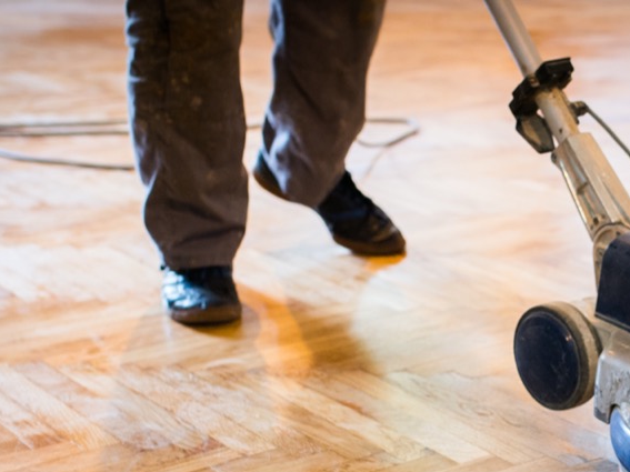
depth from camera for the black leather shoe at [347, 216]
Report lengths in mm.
3510 mm.

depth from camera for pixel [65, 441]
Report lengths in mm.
2672 mm.

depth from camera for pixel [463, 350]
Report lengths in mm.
3029 mm.

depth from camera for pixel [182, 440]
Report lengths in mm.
2677 mm.

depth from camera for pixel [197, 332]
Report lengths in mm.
3098 mm.

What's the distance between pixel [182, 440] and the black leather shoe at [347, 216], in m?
0.914 m.

